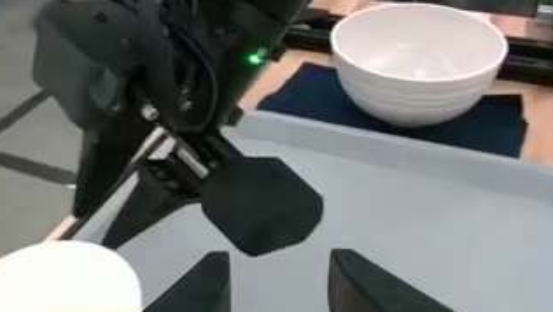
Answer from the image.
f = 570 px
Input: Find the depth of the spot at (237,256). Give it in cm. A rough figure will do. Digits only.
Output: 40
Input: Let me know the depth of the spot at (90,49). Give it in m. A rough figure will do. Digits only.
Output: 0.22
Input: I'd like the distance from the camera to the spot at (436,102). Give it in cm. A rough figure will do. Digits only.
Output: 48
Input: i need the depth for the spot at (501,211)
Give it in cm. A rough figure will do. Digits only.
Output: 44
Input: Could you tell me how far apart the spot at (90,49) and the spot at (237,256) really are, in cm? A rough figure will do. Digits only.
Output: 22
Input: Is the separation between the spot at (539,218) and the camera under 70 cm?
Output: Yep
